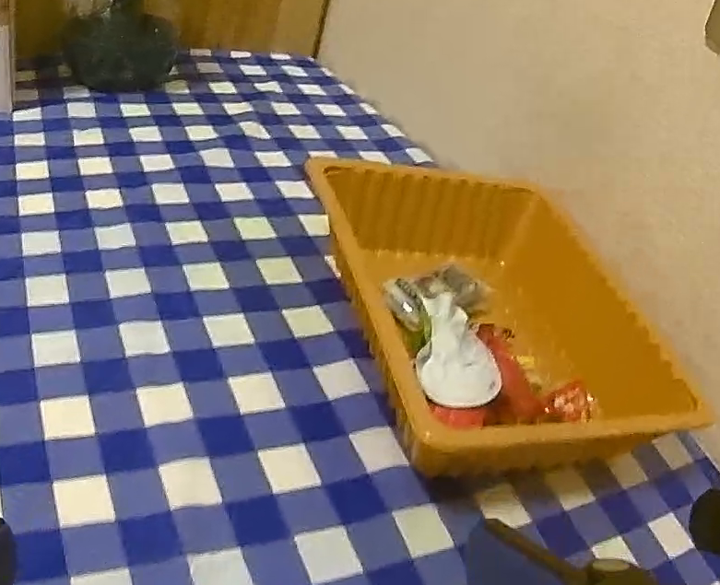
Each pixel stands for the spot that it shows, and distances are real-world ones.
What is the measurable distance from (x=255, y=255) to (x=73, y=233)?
0.137 m

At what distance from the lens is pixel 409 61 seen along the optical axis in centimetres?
73.5

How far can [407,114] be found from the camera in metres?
0.755

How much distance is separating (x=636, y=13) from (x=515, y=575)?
49.5 cm

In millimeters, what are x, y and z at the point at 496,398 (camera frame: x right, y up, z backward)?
(81, -61, -397)

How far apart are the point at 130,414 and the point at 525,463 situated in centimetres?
22.7

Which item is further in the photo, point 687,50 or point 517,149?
point 517,149

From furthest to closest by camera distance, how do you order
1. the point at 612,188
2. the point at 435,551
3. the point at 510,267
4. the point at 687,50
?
the point at 510,267
the point at 612,188
the point at 687,50
the point at 435,551

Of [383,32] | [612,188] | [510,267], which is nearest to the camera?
[612,188]

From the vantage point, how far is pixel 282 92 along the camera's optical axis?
770mm

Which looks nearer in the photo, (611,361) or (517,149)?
(611,361)

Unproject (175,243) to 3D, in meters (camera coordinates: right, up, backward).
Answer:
(-0.134, 0.037, -0.491)

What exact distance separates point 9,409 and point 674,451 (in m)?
0.438

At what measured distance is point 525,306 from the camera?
54.3cm

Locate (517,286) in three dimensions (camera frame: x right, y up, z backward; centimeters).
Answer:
(13.1, 0.6, -56.2)

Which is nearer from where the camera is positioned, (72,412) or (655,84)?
(72,412)

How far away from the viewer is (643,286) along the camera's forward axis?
0.514m

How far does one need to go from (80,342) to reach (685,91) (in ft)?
1.493

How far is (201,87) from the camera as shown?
72.8 centimetres

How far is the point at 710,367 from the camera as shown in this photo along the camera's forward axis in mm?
462

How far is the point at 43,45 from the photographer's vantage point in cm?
70.5

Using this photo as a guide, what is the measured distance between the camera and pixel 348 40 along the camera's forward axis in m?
0.838

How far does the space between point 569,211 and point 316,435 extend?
32.1cm
